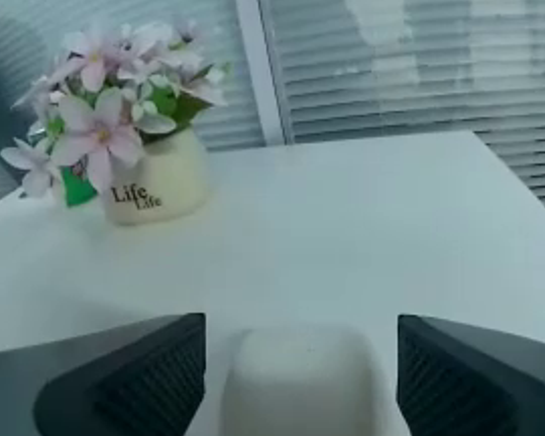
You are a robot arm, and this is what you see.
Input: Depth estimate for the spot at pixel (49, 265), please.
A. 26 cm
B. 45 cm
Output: A. 26 cm
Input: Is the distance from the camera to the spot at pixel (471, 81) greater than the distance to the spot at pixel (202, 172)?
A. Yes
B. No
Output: A. Yes
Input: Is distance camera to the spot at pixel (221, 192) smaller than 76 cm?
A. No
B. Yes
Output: B. Yes
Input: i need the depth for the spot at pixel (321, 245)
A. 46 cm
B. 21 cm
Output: B. 21 cm
